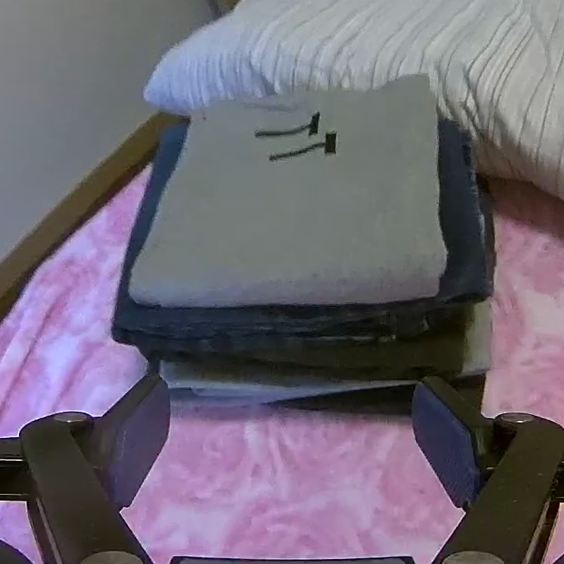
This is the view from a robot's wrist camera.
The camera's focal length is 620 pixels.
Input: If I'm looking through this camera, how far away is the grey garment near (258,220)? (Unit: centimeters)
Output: The grey garment near (258,220) sits about 46.4 cm away.
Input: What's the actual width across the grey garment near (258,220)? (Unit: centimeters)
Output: Just about 22.3 cm.
